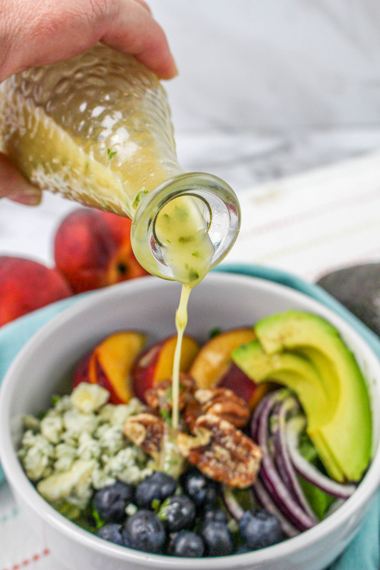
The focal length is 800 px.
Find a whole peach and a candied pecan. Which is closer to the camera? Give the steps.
Whole peach: pixel (95, 250), depth ≈ 39.0 cm
Candied pecan: pixel (221, 451), depth ≈ 28.3 cm
Compare the depths: 28.3 < 39.0
Closer: candied pecan
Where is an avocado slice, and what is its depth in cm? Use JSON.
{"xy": [335, 381], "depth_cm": 30.4}
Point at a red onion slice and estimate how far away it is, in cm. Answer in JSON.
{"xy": [272, 471], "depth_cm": 28.9}
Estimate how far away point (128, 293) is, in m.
0.325
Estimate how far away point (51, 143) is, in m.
0.255
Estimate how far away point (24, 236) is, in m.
0.515
